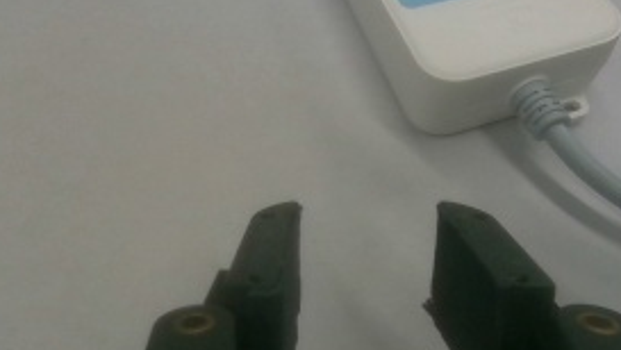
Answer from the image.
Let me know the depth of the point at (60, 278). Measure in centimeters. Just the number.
15.4
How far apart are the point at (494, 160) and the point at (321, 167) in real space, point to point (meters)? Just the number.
0.059
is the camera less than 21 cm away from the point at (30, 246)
yes
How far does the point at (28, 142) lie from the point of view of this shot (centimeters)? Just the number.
18.4
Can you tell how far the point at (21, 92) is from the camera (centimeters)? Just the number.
19.7
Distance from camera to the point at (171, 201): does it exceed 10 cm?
yes
